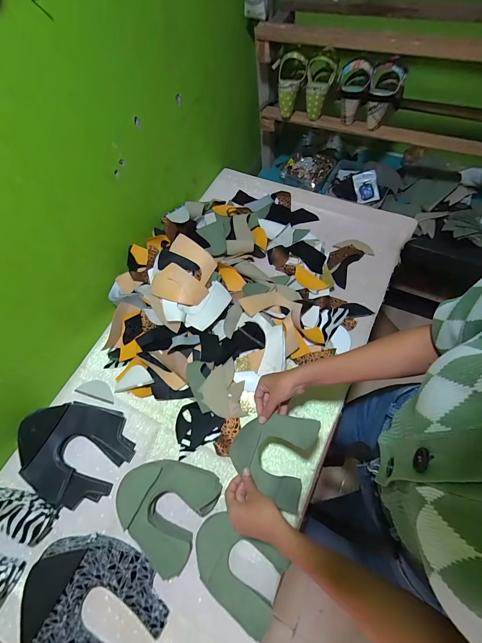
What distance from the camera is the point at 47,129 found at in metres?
0.450

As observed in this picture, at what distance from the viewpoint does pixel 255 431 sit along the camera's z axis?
531mm

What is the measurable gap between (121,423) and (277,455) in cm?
34.4

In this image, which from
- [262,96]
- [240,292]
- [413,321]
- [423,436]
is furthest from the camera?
[413,321]

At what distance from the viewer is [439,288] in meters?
1.149

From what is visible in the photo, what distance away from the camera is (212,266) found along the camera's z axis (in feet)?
2.228

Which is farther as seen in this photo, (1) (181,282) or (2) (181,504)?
(1) (181,282)

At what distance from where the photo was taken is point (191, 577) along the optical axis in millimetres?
514

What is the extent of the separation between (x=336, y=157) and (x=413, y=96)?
0.981 feet

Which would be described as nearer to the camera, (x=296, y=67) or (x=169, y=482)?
(x=169, y=482)

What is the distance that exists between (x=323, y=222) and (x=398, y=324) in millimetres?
897

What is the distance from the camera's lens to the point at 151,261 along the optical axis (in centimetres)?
72.1

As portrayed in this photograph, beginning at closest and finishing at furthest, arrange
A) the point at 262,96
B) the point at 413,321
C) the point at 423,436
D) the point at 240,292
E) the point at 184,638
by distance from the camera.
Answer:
the point at 423,436 → the point at 184,638 → the point at 240,292 → the point at 262,96 → the point at 413,321

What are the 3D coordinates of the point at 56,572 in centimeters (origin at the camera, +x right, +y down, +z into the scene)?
(-31.2, 42.5, 48.5)

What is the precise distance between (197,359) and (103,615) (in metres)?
0.476

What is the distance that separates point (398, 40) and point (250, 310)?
64.9 centimetres

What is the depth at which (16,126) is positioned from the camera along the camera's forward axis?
412 mm

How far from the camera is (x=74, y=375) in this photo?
69.1cm

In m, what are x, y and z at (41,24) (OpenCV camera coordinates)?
(-0.271, -0.404, 0.391)

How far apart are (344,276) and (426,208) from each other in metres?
0.446

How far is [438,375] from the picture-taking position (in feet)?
0.889

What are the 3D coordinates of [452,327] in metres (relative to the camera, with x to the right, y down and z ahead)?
(0.257, 0.007, 0.349)
